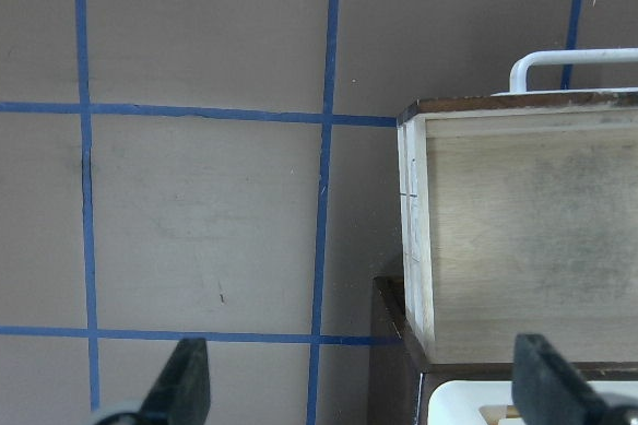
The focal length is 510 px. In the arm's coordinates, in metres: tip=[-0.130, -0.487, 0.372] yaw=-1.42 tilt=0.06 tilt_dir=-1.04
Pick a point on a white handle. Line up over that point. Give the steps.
White handle: at (635, 54)
Where the gripper would land: (322, 189)
Gap right in the picture: about 0.229 m
Gap up in the picture: about 0.114 m
Picture right, in the arm's axes = (cos(yaw), sin(yaw)) = (cos(-1.42), sin(-1.42)) = (0.150, -0.989)
Picture up, in the arm's axes = (-sin(yaw), cos(yaw)) = (0.989, 0.150)
Move = gap right * picture right + gap up * picture up = 0.229 * (0.150, -0.989) + 0.114 * (0.989, 0.150) = (0.147, -0.209) m
Target = tip + move = (-0.130, -0.487) + (0.147, -0.209) = (0.017, -0.696) m
Distance to move = sqrt(0.147^2 + (-0.209)^2) = 0.256 m
Lined up before the move (within 0.02 m)? 0.256 >= 0.02, so no
